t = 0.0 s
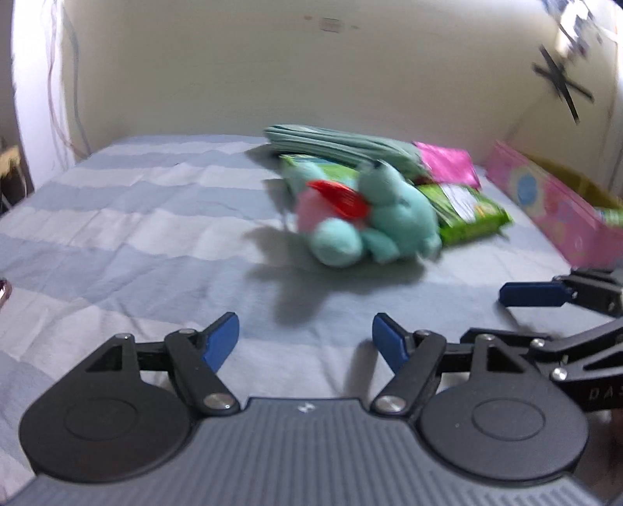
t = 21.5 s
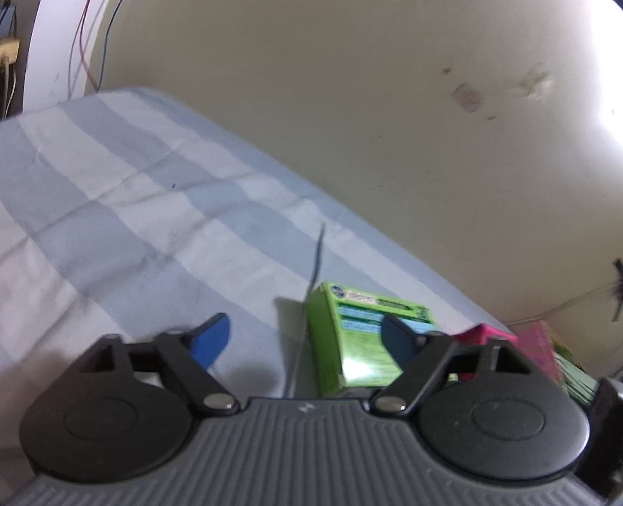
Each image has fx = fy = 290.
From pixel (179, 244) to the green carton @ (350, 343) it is 13.1 cm.
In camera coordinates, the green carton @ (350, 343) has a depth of 17.0 cm.
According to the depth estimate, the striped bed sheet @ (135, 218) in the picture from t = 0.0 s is 24.6 cm from the camera.
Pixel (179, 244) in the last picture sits 18.5 cm from the camera.
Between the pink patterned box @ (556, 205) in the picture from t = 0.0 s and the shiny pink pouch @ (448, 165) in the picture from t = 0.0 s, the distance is 16.3 cm.
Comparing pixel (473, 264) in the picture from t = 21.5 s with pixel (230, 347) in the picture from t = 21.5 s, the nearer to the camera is pixel (230, 347) in the picture from t = 21.5 s.
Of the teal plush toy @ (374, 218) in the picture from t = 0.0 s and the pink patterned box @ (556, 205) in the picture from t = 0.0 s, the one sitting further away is the pink patterned box.
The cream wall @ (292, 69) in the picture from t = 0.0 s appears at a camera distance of 43.8 cm.
